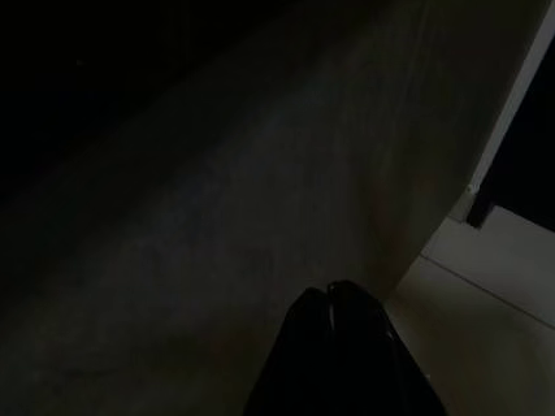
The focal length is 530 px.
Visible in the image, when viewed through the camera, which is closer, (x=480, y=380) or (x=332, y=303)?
(x=332, y=303)

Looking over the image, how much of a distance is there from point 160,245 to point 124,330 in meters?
0.042

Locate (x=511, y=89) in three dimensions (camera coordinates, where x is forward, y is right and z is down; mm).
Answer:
(932, 412, -209)

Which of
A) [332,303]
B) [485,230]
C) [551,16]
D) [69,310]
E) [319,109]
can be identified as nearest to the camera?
[332,303]

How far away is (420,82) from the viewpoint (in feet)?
1.423

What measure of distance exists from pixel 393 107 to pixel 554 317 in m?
0.774

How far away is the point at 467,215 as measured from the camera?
1131 millimetres

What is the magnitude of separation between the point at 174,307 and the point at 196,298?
0.017 meters

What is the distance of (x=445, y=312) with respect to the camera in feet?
3.183

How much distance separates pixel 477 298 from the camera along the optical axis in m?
0.998

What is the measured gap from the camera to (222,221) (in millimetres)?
254

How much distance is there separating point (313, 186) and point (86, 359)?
17.6 cm

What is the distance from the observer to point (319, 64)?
10.26 inches

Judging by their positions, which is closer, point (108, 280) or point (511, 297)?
point (108, 280)

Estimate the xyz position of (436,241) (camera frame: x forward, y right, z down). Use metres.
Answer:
(1.097, 0.331, 0.069)

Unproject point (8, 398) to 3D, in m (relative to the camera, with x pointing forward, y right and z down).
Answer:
(0.181, -0.093, 0.066)

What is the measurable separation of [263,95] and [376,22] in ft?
0.344

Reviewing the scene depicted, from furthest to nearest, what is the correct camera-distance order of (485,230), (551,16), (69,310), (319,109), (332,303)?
(485,230)
(551,16)
(319,109)
(69,310)
(332,303)

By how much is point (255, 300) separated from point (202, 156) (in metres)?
0.154

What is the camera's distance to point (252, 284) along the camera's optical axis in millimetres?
323

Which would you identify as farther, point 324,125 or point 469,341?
point 469,341

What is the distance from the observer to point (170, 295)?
24.4cm

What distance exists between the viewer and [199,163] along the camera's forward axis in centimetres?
21.1
